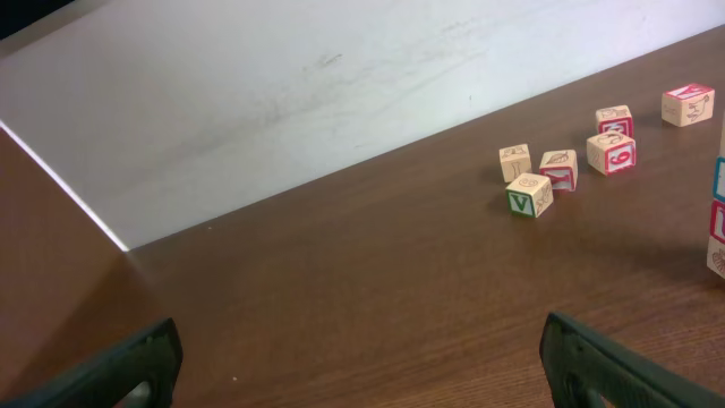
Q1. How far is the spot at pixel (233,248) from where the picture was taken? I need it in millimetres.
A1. The range from the camera to the spot at pixel (233,248) is 548 mm.

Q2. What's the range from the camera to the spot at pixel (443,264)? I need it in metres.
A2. The z-distance from the camera to the spot at pixel (443,264) is 0.352 m.

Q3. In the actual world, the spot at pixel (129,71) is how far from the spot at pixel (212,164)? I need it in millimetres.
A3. In the real scene, the spot at pixel (129,71) and the spot at pixel (212,164) are separated by 183 mm, point to point.

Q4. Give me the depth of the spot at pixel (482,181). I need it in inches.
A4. The spot at pixel (482,181) has a depth from the camera of 17.4 in.

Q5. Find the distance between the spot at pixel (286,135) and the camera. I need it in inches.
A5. Looking through the camera, the spot at pixel (286,135) is about 24.1 in away.

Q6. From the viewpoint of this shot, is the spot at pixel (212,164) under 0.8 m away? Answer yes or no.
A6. Yes

